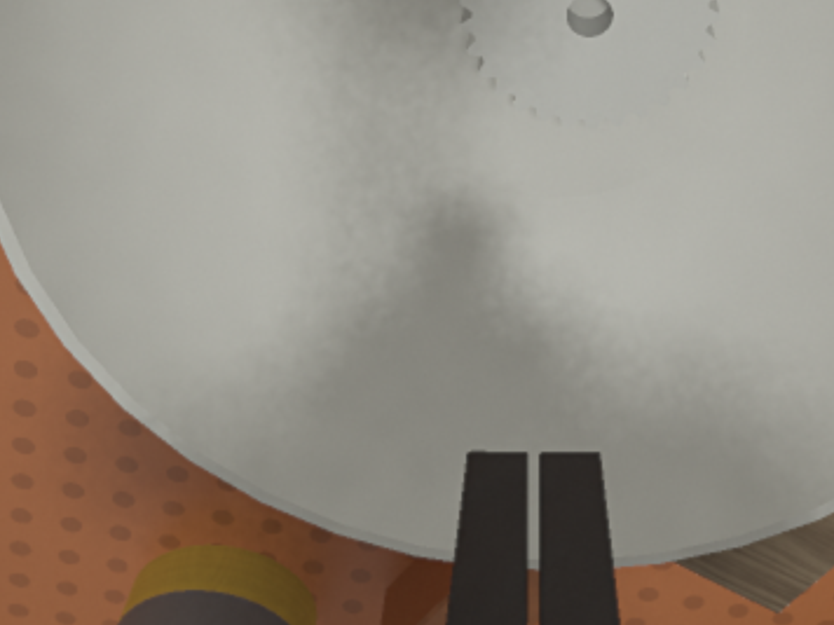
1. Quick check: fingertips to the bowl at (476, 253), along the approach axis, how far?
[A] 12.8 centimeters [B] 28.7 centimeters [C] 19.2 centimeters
[A]
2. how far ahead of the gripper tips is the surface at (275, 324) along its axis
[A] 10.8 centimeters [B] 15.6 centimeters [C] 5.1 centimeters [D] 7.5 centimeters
[A]
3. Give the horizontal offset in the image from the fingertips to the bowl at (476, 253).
left by 1.3 centimeters
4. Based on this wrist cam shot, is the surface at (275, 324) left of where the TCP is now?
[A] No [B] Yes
[B]
